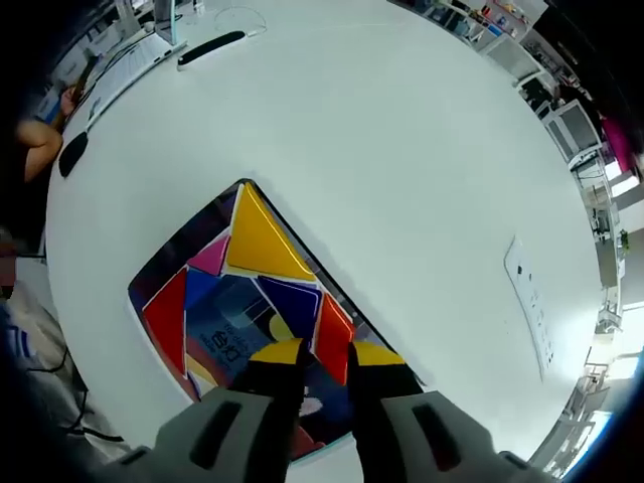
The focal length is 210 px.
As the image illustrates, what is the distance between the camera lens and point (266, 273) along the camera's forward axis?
0.12 metres

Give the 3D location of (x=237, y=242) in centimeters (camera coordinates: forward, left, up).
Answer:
(13.3, 5.8, 0.1)

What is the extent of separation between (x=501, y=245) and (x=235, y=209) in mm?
264

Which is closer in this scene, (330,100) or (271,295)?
(271,295)

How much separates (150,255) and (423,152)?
10.85 inches

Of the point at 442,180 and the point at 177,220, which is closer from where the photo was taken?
the point at 177,220

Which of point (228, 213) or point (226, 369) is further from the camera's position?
point (228, 213)

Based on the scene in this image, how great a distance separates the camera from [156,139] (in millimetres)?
159

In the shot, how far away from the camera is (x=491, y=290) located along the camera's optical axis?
16.5cm

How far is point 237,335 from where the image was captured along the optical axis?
0.11 metres

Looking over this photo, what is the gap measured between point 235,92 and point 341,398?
30.2 centimetres

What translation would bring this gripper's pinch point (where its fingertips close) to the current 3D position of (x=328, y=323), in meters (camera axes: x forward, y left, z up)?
(-0.011, 0.010, 0.009)

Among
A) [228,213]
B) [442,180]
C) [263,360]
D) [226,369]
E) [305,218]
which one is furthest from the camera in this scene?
[442,180]

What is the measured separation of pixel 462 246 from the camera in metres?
0.17

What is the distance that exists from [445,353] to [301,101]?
277mm

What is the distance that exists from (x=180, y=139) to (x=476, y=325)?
0.35 meters

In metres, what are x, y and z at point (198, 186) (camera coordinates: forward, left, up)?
(0.155, 0.110, 0.049)

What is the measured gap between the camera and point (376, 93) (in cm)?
19.3

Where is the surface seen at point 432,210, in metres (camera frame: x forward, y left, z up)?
(0.171, -0.095, 0.029)

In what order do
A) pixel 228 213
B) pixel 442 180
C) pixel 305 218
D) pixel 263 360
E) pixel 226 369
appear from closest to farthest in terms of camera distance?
pixel 263 360, pixel 226 369, pixel 228 213, pixel 305 218, pixel 442 180

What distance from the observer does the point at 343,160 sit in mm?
170

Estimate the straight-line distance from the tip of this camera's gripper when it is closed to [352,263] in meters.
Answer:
0.05

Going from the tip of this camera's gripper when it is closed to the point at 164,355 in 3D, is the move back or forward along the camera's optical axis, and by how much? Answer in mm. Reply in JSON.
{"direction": "back", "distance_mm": 19}

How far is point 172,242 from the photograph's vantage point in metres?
0.13

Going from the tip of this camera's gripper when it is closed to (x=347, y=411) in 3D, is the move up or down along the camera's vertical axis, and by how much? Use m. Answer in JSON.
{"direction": "down", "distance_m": 0.060}

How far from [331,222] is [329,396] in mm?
127

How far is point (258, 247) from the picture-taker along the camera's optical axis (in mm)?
134
